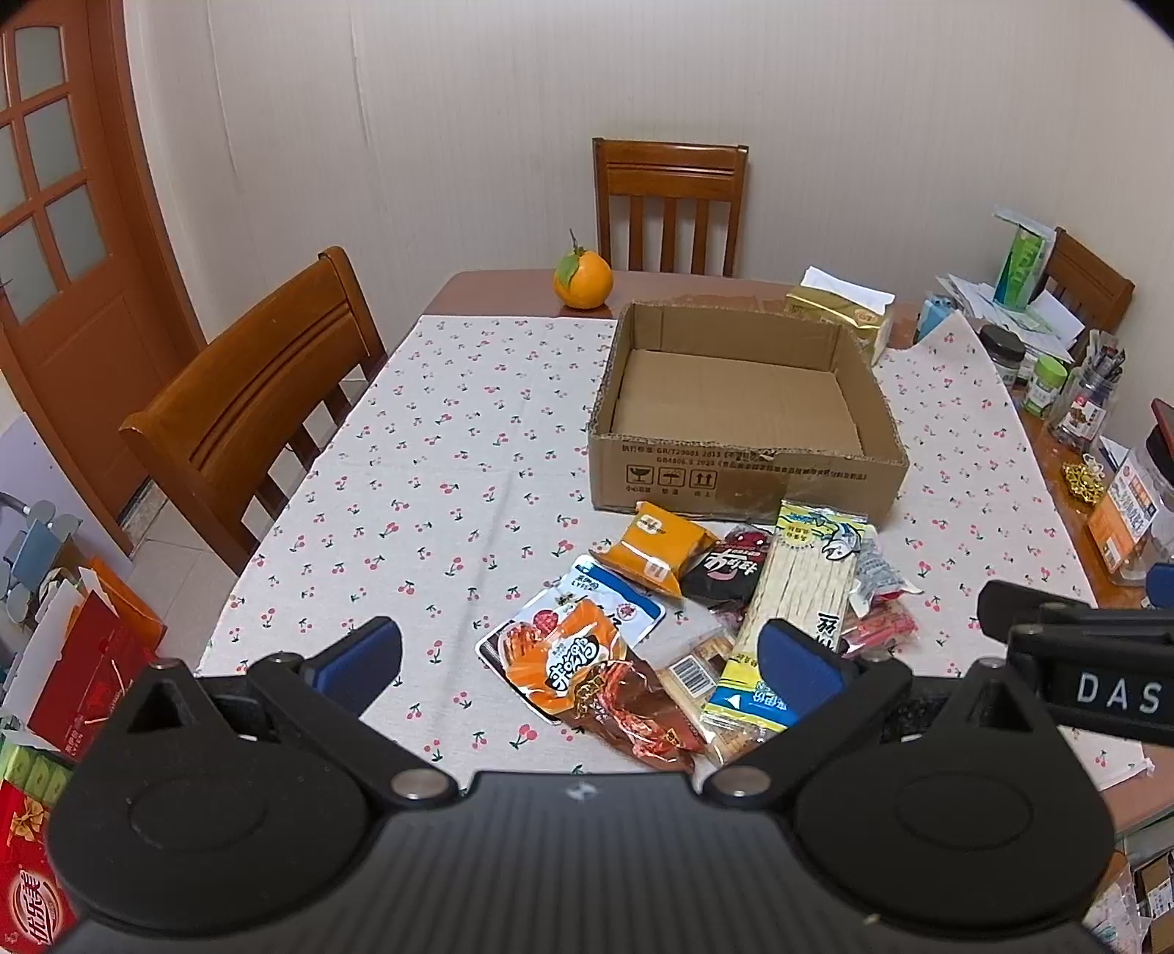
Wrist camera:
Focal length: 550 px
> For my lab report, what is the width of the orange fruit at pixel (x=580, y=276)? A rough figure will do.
Around 78 millimeters, I'd say.
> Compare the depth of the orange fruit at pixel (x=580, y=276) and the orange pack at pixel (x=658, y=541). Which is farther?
It's the orange fruit.
